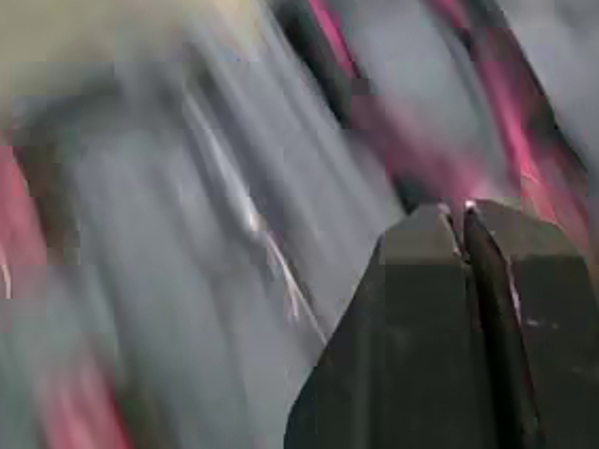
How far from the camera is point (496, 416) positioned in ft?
0.218

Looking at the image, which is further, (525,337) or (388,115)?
(388,115)

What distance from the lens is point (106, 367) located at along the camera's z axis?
211 mm

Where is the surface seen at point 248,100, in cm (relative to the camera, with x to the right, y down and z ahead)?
(-1.4, -3.5, 23.3)

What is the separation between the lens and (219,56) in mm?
240

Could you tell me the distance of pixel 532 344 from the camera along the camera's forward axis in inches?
2.53

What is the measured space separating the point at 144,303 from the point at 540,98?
11.8 centimetres

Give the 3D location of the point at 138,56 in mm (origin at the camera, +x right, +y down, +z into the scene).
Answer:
(-47, -50, 248)

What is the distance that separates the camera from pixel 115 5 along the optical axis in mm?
266

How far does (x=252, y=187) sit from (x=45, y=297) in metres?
0.060

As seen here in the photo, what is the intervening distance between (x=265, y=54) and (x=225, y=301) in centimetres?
7.3

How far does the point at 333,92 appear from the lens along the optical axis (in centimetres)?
22.9

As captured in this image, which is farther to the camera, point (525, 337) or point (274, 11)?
point (274, 11)

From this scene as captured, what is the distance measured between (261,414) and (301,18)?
11.4 centimetres

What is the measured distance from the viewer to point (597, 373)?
6.3 centimetres

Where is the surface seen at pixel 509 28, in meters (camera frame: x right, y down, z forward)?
(0.060, -0.056, 0.228)

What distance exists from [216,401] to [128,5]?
132mm

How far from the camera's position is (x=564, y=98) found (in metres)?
0.217

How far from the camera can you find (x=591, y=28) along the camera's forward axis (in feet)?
0.740

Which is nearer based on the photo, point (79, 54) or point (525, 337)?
point (525, 337)

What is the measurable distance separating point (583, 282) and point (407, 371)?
0.019 m
